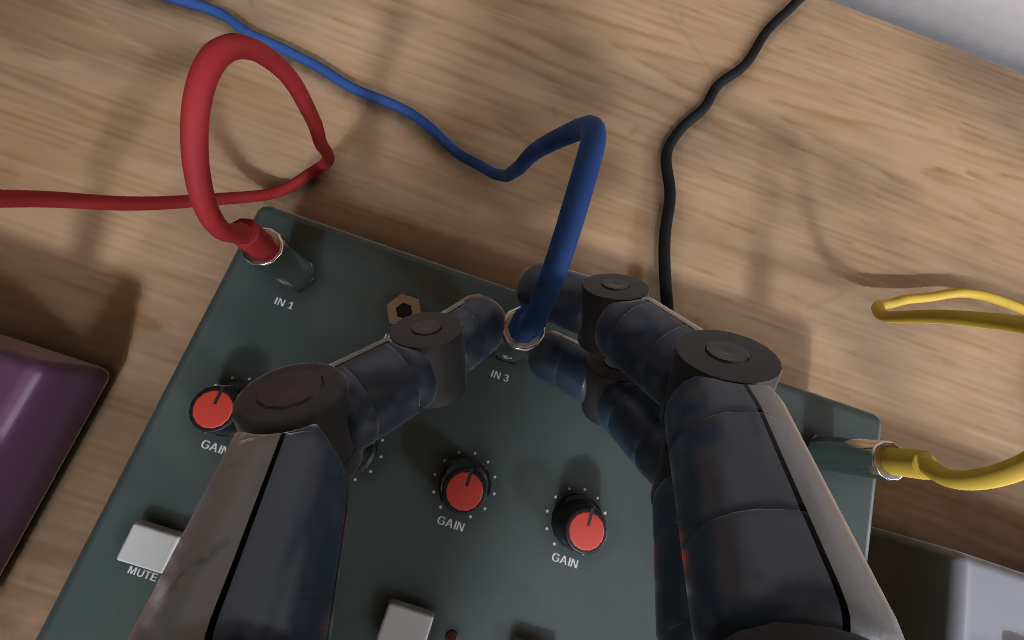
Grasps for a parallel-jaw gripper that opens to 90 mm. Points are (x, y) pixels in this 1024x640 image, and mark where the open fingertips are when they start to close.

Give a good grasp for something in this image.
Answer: [[408, 485], [517, 479]]

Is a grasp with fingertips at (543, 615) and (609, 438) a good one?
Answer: Yes

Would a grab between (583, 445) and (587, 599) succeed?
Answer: Yes

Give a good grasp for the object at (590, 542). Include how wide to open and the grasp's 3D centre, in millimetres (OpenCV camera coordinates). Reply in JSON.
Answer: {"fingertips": [[538, 563], [609, 478]], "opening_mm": 39, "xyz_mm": [23, 73, 155]}

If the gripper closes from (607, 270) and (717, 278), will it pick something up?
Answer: No

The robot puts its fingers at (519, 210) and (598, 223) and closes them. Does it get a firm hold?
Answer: Yes

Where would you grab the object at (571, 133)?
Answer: [[503, 192], [614, 199]]

